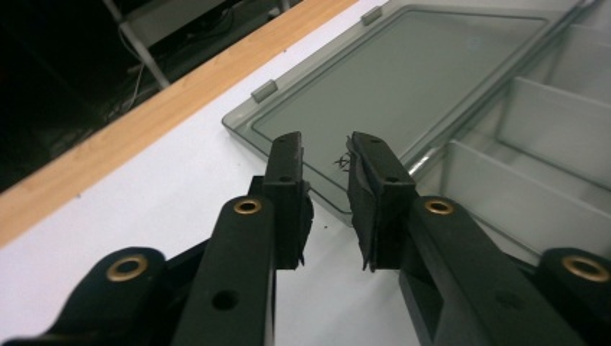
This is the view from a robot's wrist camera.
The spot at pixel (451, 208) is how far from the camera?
The camera is 7.1 cm from the spot at pixel (451, 208).
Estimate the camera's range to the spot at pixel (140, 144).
Maybe 27.8 cm.
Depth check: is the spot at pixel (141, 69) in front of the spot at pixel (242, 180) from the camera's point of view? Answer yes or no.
No
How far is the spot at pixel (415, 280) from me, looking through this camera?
I'd say 7.8 cm.
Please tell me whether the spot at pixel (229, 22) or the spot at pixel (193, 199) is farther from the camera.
The spot at pixel (229, 22) is deeper.
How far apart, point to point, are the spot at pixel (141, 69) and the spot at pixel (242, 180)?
Best guess: 181.6 cm.
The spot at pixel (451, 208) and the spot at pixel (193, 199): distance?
roughly 16.6 cm
